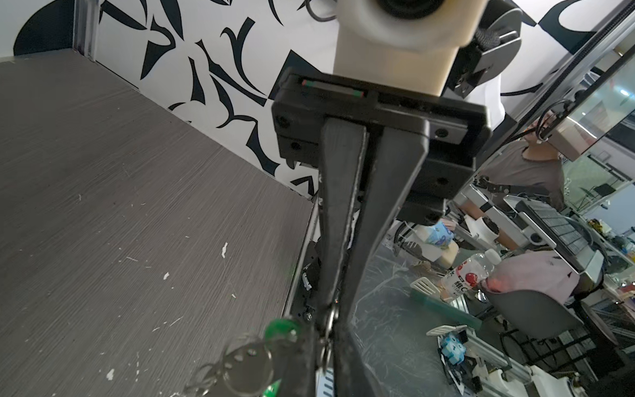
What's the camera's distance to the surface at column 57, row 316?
356 mm.
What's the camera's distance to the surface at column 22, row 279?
360 mm.
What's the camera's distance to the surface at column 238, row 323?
467 mm.
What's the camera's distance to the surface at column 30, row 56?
598 mm.
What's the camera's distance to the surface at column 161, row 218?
515 mm.
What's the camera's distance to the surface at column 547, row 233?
511 mm.
